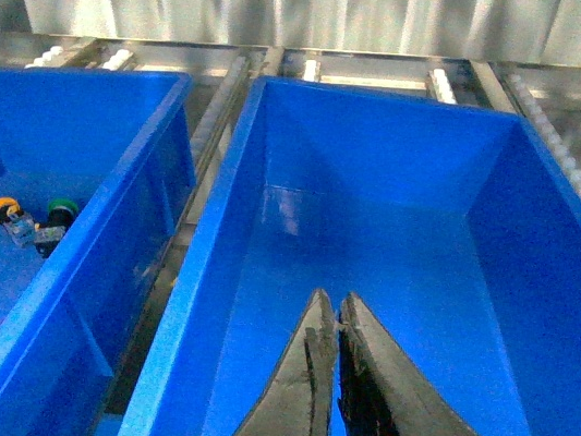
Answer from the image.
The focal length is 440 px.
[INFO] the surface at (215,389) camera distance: 410 millimetres
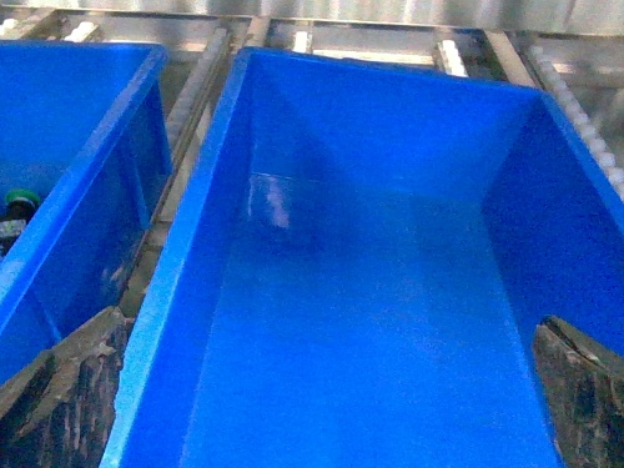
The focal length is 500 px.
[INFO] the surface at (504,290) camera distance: 570 millimetres
